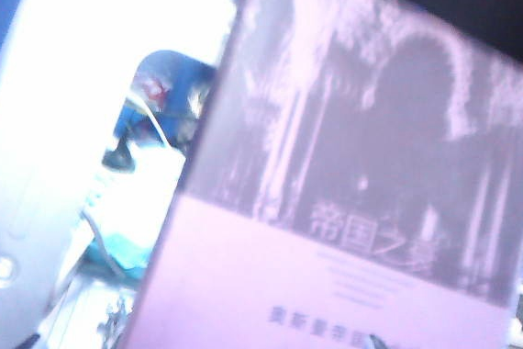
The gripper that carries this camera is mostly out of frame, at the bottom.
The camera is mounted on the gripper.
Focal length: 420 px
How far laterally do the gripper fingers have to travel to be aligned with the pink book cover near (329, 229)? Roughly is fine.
Looks like 0.04m to the right.
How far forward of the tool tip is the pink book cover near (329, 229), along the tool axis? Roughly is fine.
Around 0.06m to go.
